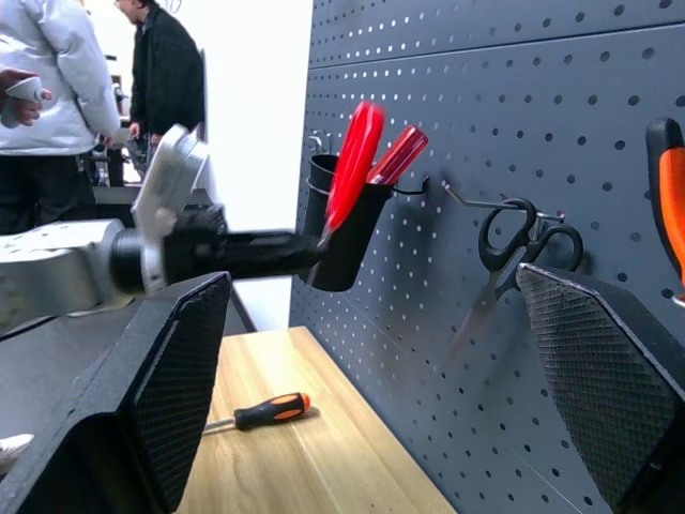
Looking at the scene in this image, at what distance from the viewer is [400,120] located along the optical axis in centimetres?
42.7

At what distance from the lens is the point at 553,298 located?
0.296 feet

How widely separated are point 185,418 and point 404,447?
44.2 centimetres

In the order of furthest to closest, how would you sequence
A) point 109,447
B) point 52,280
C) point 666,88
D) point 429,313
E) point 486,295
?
point 429,313, point 486,295, point 52,280, point 666,88, point 109,447

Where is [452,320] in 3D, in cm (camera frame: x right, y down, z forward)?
(10.4, 5.8, 38.0)

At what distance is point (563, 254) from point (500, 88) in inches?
5.26

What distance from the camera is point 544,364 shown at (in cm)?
9.6

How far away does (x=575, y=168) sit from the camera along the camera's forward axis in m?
0.27

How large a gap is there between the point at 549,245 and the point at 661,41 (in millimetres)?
124

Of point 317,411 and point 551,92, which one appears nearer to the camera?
point 551,92

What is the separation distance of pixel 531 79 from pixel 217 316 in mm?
287

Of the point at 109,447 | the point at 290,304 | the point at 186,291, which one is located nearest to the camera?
the point at 109,447

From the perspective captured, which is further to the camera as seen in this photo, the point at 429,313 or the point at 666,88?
the point at 429,313

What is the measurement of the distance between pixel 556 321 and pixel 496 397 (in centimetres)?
28.3

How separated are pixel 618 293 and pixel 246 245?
23.9cm

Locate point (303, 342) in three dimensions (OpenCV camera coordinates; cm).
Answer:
(-5.3, 13.5, 66.7)

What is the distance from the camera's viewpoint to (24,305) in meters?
0.27

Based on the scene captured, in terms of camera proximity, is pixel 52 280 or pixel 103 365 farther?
pixel 52 280

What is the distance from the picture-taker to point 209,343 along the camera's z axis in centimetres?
8.7

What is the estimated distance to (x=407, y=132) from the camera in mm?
349

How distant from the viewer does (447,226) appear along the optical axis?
0.37 metres

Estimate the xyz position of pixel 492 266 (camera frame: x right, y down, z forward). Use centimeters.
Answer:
(10.6, 0.7, 28.6)

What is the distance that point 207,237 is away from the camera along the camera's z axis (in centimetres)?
27.7
